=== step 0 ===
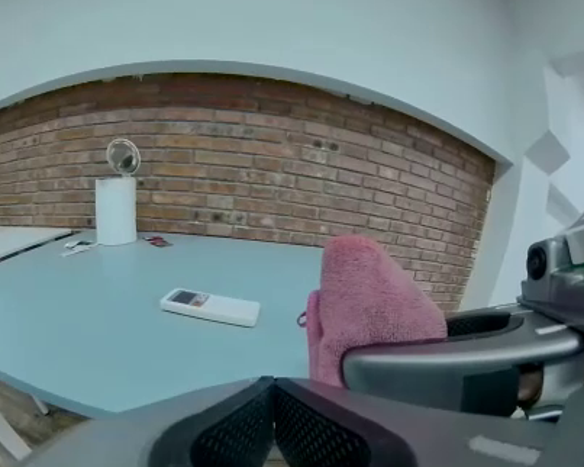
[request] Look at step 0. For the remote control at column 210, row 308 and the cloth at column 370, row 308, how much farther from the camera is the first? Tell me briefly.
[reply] About 20.4 cm.
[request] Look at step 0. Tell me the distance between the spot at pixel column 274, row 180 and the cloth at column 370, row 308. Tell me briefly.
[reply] Looks like 83.8 cm.
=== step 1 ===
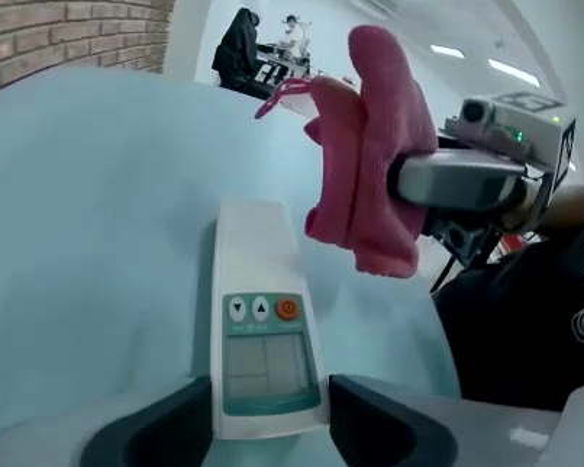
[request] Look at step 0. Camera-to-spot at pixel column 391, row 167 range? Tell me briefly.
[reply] 97.1 cm from the camera.
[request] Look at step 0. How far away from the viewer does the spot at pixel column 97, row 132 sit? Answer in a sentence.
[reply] The camera is 72.2 cm from the spot at pixel column 97, row 132.
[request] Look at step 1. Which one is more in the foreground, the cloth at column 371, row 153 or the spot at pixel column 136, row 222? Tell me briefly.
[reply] Going with the cloth at column 371, row 153.
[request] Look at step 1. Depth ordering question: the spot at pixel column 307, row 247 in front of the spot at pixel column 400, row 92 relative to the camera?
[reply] No
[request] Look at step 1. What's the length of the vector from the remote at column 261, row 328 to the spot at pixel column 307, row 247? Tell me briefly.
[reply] Straight line: 10.7 cm.
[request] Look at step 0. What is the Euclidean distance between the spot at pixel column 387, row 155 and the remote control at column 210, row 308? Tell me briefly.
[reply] Straight line: 97.7 cm.
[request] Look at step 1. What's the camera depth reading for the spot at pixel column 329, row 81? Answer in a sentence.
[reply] It's about 10.1 cm away.
